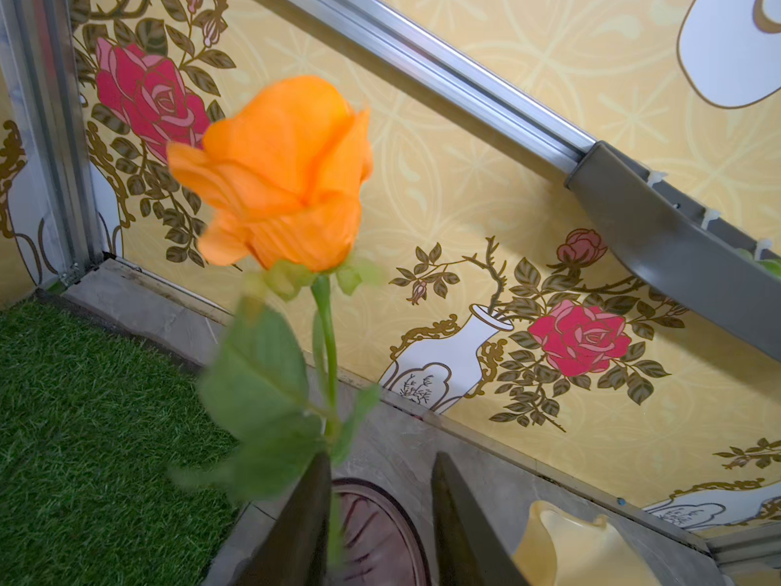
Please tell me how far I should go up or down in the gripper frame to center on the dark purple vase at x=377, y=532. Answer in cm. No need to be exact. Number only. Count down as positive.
13
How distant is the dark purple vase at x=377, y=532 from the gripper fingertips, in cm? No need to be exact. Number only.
14
